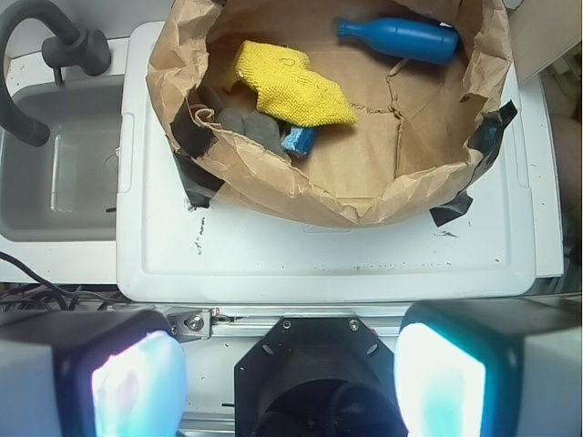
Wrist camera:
which is deeper the grey sink located at (x=55, y=164) or the blue bottle located at (x=405, y=38)
Answer:
I think the grey sink.
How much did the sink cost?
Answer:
Can't tell from the photo
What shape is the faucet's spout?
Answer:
Curved, like a hook
How far is the spot located at (x=319, y=259) from me, looking through this camera?
Answer:
Estimated at 28.7 centimetres.
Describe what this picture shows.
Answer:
A top-down view of an open brown paper bag holding a yellow cloth, a blue bottle and a few other small items, taped onto a white surface beside a grey sink, with gripper parts at the bottom edge.
Let me know whether pixel (x=510, y=188) is farther from the camera than 60 centimetres.
Answer:
No
